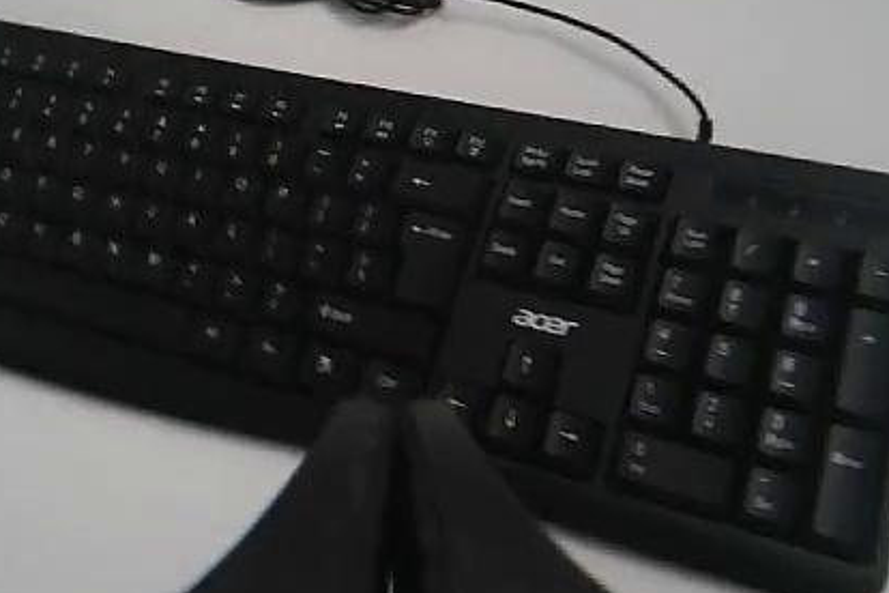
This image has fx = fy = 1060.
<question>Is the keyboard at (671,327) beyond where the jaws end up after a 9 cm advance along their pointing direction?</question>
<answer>yes</answer>
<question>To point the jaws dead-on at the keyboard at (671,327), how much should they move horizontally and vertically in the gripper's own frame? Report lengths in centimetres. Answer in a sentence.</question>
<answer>Shift 9.6 cm to the right and 7.5 cm down.</answer>
